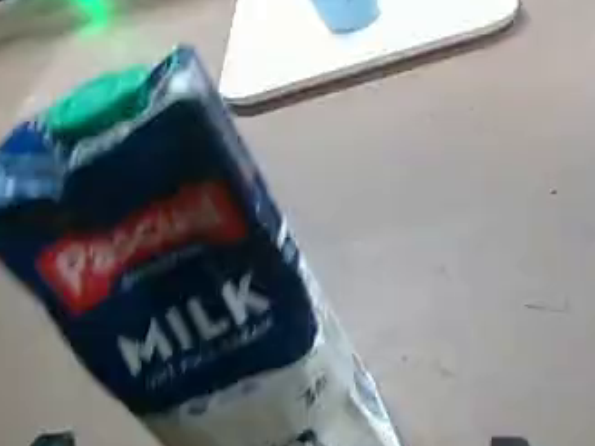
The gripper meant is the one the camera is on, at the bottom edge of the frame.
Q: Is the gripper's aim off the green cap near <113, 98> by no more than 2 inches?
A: No
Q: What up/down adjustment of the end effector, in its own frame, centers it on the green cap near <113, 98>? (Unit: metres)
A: Up 0.077 metres
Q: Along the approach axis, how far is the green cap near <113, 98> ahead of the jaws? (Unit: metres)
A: About 0.047 metres
